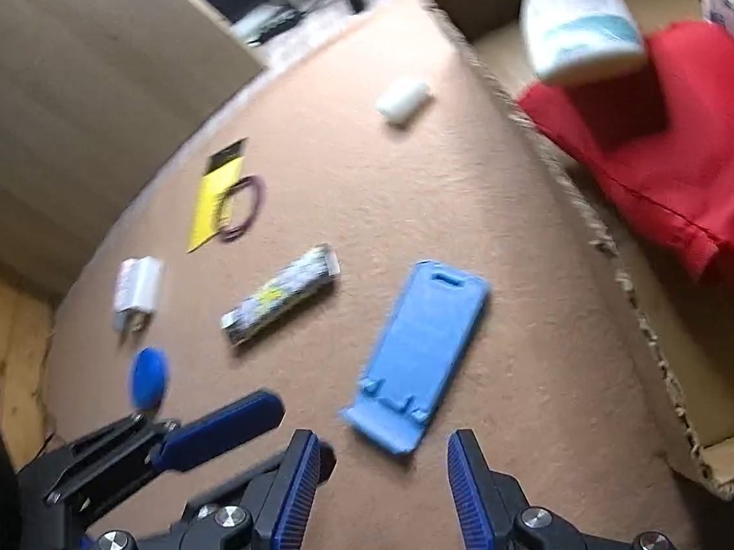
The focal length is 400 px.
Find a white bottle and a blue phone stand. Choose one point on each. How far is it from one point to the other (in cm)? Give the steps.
White bottle: at (578, 32), depth ≈ 8.5 cm
Blue phone stand: at (421, 341), depth ≈ 16.6 cm
Difference across the image ≈ 10.4 cm
Depth difference = 16.6 - 8.5 = 8.1 cm
Distance = sqrt(difference across the image^2 + depth difference^2) = sqrt(10.4^2 + 8.1^2) = 13.2 cm
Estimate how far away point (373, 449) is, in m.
0.173
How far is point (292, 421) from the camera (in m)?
0.201
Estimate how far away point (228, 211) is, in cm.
28.3
